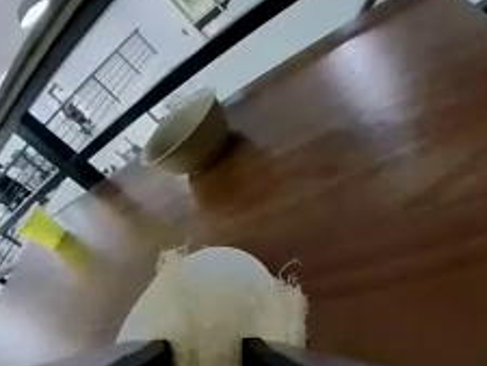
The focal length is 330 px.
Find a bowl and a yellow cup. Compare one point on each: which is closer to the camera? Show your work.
Bowl: at (187, 141), depth: about 32.3 cm
Yellow cup: at (37, 228), depth: about 58.6 cm
Comparison: 32.3 < 58.6
Closer: bowl
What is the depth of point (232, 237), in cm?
25.6
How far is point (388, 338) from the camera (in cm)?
13.1
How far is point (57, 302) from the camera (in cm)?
42.8
